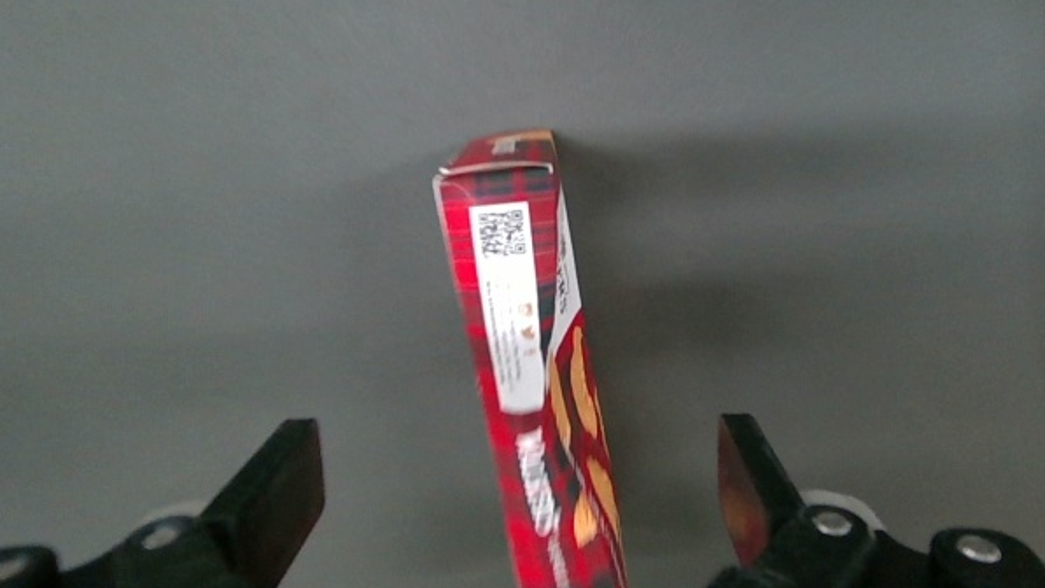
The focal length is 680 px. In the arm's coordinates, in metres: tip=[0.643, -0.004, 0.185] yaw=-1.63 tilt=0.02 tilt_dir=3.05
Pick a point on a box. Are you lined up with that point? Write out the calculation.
Box: at (526, 317)
Where the gripper would land: (527, 327)
Gap right in the image ≈ 0.000 m
Gap up in the image ≈ 0.004 m
Image right, in the arm's axes = (cos(yaw), sin(yaw)) = (cos(-1.63), sin(-1.63)) = (-0.059, -0.998)
Image up, in the arm's axes = (-sin(yaw), cos(yaw)) = (0.998, -0.059)
Move = gap right × image right + gap up × image up = 0.000 × (-0.059, -0.998) + 0.004 × (0.998, -0.059) = (0.004, 0.000) m
New position = tip + move = (0.643, -0.004) + (0.004, 0.000) = (0.647, -0.004) m
Length of the move = √(0.004² + 0.000²) = 0.004 m
Lined up (within 0.02 m)? 0.004 < 0.02, so yes
